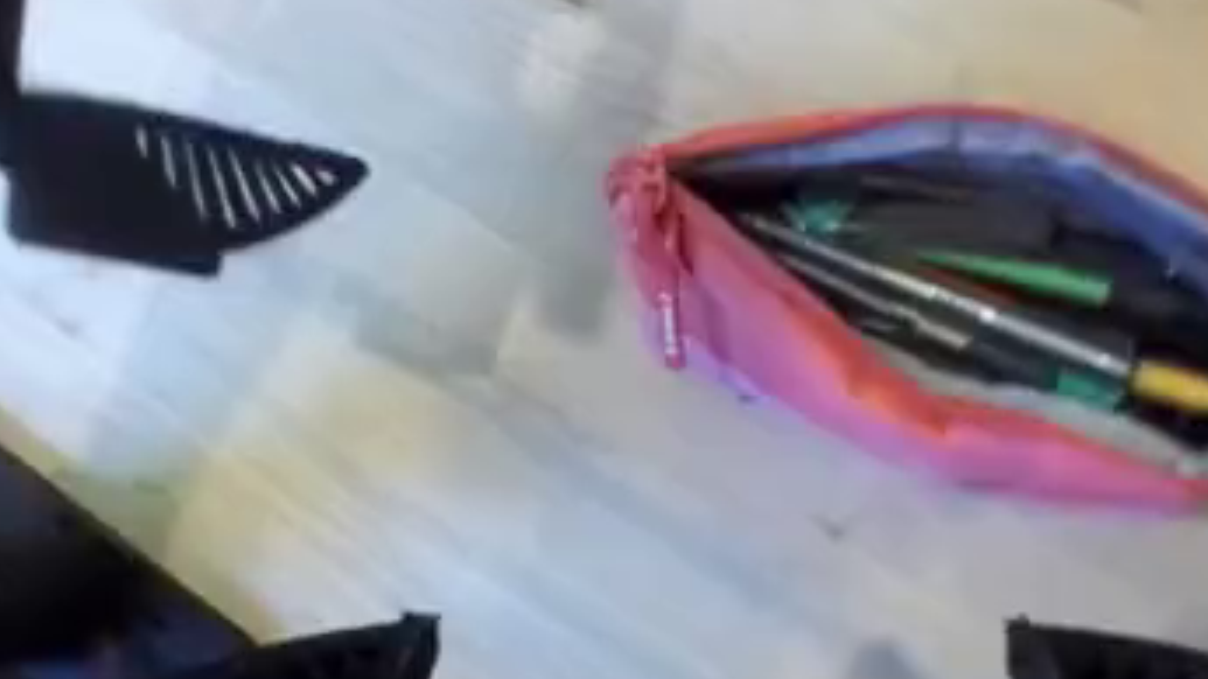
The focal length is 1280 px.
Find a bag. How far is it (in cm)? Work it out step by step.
Location: (744, 323)
Edges: (894, 460), (1015, 113)
Apparent size = sqrt((1015 - 894)**2 + (460 - 113)**2) = 367 px
Real size ~ 10.5 cm
Depth = focal length * real size / apparent size = 1280 * 10.5 / 367 = 36.6 cm
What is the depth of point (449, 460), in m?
0.510
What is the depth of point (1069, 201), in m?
0.391
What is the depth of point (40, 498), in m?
0.558
